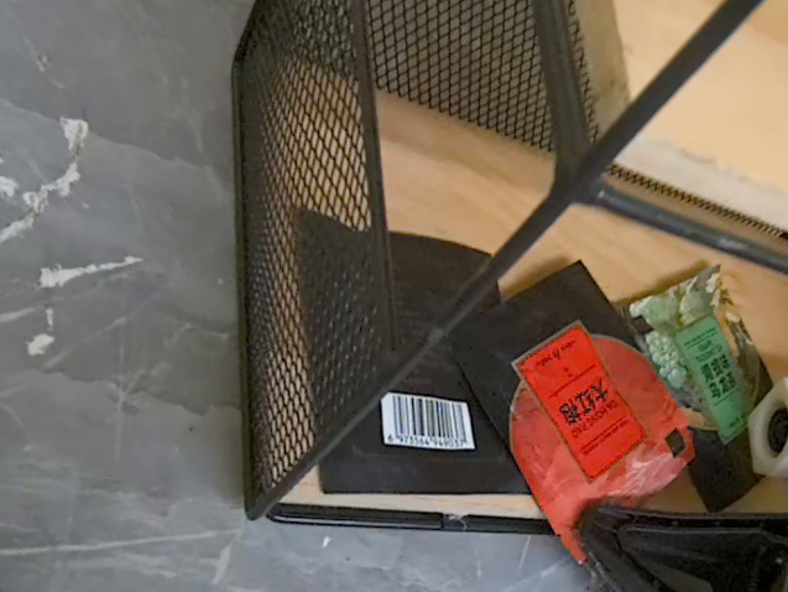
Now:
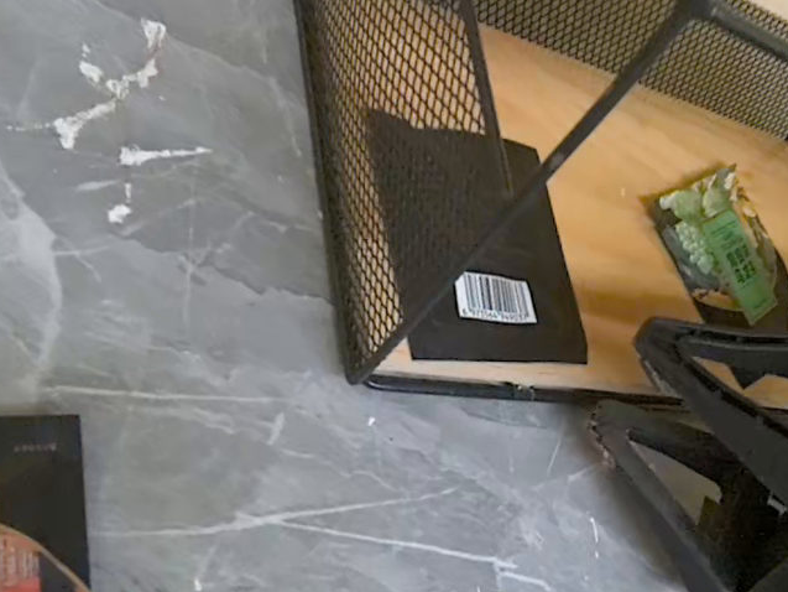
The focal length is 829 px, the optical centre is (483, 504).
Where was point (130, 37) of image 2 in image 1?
[48, 140]
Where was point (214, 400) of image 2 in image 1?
[152, 543]
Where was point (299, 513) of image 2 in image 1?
out of view
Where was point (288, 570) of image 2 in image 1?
out of view
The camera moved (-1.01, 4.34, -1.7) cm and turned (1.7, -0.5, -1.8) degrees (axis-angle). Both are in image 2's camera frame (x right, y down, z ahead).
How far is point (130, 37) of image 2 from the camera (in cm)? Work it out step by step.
In image 1: (48, 140)
Lens distortion: small, but non-square pixels can throw off triangulation
Depth ≈ 26.9 cm
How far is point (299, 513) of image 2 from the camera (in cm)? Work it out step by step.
In image 1: out of view, so can't triangulate
Depth ≈ 25.5 cm
